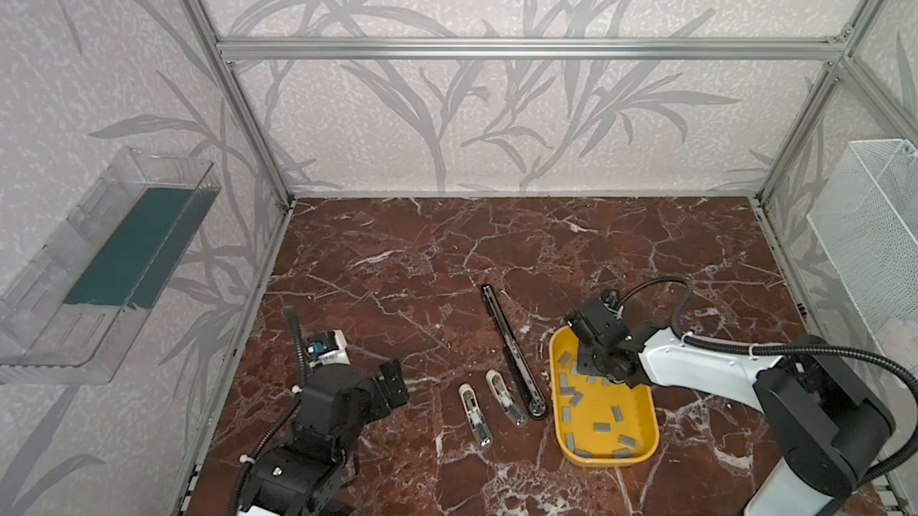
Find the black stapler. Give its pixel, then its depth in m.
(521, 372), 0.917 m
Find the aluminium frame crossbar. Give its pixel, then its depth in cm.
(227, 48), 95.1 cm
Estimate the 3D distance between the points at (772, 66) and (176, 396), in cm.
128.9
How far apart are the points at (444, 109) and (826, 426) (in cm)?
88.7
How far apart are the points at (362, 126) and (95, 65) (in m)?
0.49
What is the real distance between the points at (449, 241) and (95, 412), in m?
0.68
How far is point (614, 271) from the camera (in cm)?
109.7
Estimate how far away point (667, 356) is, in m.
0.62
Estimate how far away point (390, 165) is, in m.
1.22
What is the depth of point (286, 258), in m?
1.12
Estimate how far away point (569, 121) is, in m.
1.13
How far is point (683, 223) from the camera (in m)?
1.19
